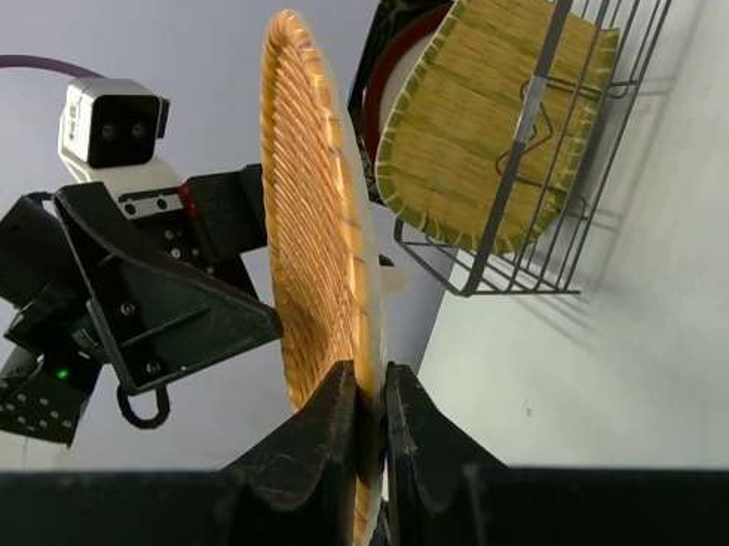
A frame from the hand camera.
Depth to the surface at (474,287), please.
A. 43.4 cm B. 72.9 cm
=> A
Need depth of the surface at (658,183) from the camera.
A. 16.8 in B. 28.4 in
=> A
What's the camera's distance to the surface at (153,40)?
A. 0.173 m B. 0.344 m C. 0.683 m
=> C
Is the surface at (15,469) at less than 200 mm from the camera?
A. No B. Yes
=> A
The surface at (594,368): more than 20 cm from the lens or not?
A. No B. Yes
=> B
